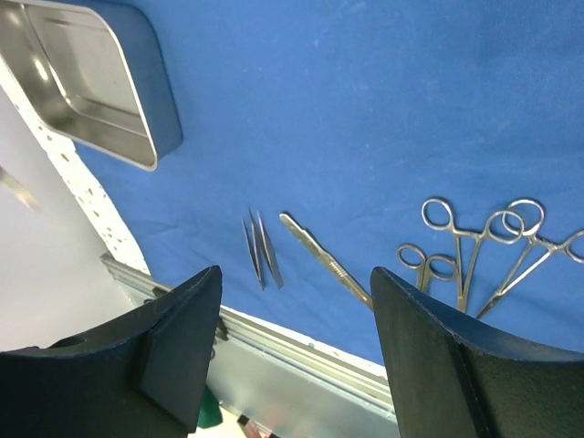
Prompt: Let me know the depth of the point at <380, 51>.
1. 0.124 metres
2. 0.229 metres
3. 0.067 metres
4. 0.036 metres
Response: 2. 0.229 metres

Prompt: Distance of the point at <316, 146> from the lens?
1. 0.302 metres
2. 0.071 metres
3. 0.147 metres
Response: 1. 0.302 metres

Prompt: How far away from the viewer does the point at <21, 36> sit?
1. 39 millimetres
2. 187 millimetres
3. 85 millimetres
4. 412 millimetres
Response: 4. 412 millimetres

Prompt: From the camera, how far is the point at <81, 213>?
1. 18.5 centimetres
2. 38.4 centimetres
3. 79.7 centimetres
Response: 3. 79.7 centimetres

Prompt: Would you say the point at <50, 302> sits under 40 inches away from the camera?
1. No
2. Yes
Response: 2. Yes

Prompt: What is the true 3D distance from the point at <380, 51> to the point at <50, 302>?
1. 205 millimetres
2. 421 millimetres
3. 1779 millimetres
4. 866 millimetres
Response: 4. 866 millimetres

